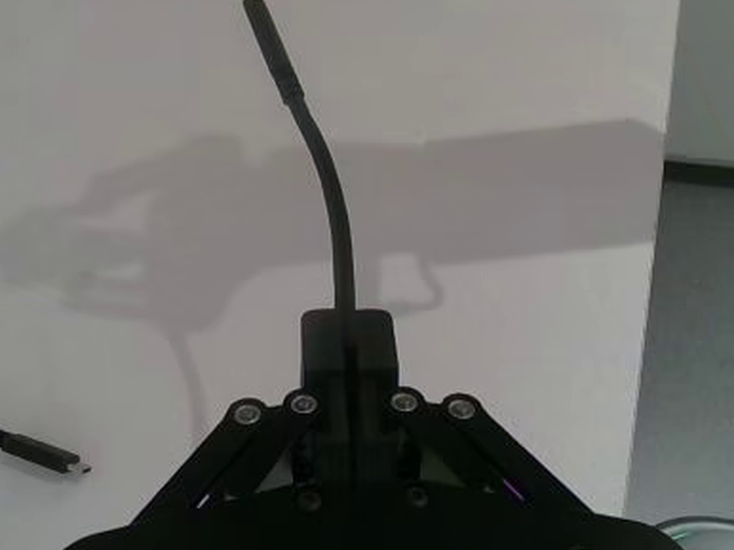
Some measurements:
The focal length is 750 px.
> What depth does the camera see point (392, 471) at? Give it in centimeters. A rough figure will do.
15 centimeters
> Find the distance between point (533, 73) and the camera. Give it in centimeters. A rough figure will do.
38 centimeters
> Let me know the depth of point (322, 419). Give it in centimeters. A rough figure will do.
15 centimeters
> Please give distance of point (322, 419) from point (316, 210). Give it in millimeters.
200 millimeters
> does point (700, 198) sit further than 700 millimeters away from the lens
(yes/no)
yes
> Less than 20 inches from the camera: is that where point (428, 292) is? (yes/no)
yes
